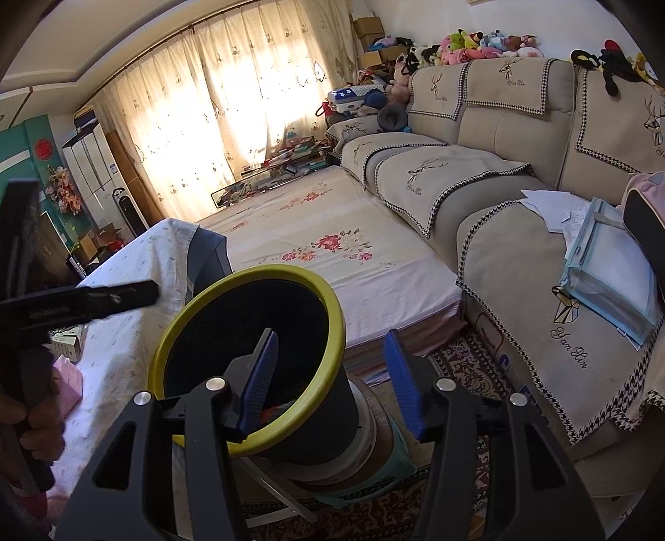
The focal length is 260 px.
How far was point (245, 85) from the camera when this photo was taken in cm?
202.6

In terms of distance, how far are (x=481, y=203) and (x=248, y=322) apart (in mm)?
743

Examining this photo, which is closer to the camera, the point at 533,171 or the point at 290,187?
the point at 533,171

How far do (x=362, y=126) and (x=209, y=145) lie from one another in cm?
167.9

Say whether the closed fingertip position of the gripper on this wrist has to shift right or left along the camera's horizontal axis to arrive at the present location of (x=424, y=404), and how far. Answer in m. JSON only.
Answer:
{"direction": "right", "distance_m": 0.028}

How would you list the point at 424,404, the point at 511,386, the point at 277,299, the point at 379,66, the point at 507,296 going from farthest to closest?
1. the point at 379,66
2. the point at 511,386
3. the point at 507,296
4. the point at 277,299
5. the point at 424,404

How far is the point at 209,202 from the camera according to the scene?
8.662 ft

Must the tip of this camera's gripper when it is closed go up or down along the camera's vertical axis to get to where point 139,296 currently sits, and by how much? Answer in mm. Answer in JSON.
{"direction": "up", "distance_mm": 21}

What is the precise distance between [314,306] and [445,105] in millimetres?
1626

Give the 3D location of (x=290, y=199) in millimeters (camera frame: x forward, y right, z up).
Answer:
(1928, -309, 567)

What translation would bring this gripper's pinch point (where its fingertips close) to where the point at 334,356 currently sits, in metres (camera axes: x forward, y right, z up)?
(0.062, 0.002, -0.029)

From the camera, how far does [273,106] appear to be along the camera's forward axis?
7.352ft

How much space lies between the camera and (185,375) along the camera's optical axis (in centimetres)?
27.2

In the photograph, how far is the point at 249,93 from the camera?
6.879 feet

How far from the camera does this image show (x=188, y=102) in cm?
195.9

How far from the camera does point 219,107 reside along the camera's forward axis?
211.3 cm

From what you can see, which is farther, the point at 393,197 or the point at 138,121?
the point at 138,121

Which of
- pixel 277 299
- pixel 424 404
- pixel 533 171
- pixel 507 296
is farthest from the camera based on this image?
pixel 533 171

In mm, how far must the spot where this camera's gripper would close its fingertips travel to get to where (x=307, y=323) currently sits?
196

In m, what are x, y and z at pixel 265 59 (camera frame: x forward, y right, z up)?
(1.899, -0.663, 2.200)

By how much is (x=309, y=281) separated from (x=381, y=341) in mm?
562

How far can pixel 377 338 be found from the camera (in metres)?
0.753

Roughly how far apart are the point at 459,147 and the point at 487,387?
3.664 feet

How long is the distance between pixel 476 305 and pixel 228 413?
852 millimetres

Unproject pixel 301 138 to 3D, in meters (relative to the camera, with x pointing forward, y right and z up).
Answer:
(2.488, -0.311, 1.452)

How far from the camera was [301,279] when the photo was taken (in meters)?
0.287

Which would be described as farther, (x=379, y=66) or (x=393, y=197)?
(x=379, y=66)
